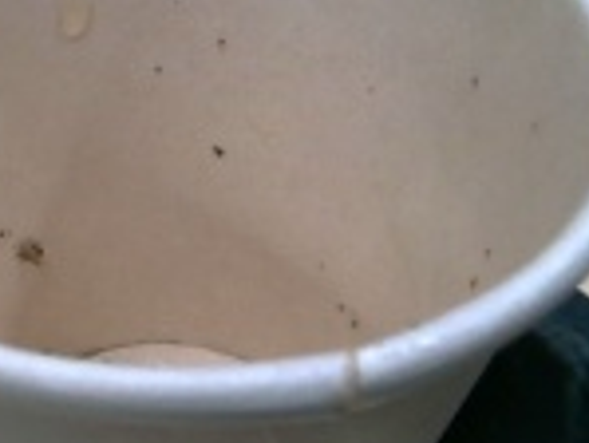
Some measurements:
**Is the cup at (x=175, y=140) out past 16 centimeters from the camera?
(A) Yes
(B) No**
(B)

**Tell me the distance from the camera to the spot at (x=401, y=108).
(A) 10 centimeters
(B) 5 centimeters
(C) 20 centimeters**
(A)

**Checking: how far is the spot at (x=334, y=61) from my camera right now?
(A) 5 centimeters
(B) 10 centimeters**
(B)

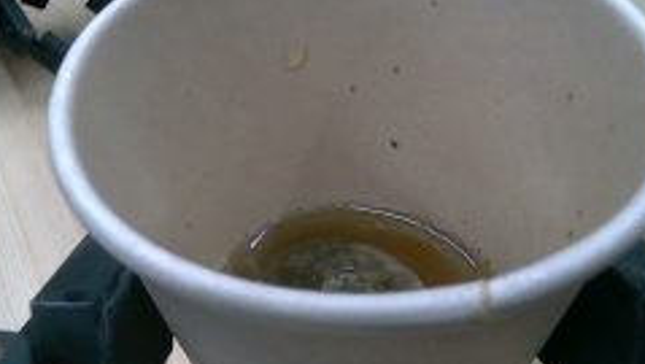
**Is the paper cup at (x=362, y=200) out past 20 centimeters from the camera?
(A) Yes
(B) No**
(B)

**Tell me the distance from the camera to the spot at (x=273, y=230).
(A) 13 centimeters
(B) 8 centimeters**
(A)

**Checking: how far is the spot at (x=133, y=141) from my camera right now?
(A) 5 centimeters
(B) 2 centimeters
(C) 3 centimeters
(D) 8 centimeters**
(D)

